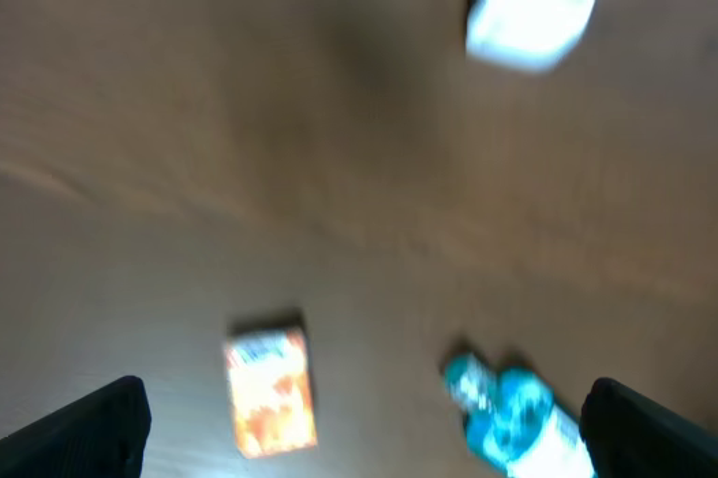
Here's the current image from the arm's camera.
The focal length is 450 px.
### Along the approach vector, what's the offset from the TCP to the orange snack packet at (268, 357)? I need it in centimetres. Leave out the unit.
15.9

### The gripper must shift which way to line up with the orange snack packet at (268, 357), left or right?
left

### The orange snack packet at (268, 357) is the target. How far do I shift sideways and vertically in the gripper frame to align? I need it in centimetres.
6.1 left / 12.1 down

